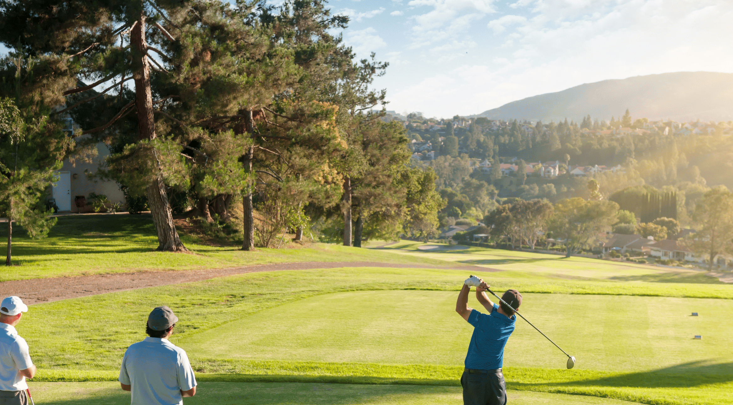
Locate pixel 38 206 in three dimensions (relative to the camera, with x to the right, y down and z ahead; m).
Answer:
(-13.11, 0.17, 23.03)

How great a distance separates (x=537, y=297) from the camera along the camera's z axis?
1783 centimetres

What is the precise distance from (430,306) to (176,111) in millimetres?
19574

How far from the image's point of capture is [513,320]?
5.70m

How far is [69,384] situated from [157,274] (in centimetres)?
1589

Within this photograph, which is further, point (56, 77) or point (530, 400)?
point (56, 77)

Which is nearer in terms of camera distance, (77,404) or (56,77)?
(77,404)

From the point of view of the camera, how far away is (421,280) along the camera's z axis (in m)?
24.2

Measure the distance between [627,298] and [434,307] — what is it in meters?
6.33

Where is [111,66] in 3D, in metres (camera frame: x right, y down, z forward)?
(-11.08, -5.89, 25.01)

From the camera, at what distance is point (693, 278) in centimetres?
6276

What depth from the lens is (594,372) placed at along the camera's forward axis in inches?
406

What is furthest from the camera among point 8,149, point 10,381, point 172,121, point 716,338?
point 172,121

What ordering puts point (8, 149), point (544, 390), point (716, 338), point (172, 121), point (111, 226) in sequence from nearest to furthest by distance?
point (544, 390), point (716, 338), point (8, 149), point (172, 121), point (111, 226)

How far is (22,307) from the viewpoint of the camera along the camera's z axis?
194 inches

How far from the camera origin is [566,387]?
29.6ft

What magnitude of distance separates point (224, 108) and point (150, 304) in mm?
12484

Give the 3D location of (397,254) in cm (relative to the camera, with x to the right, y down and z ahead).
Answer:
(252, 421, 4721)

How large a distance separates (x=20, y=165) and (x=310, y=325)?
1472 centimetres

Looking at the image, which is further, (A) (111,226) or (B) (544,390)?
(A) (111,226)

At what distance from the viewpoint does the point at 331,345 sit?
12018 mm

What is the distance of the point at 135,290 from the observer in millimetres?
20111

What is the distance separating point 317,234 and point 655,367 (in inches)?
1971
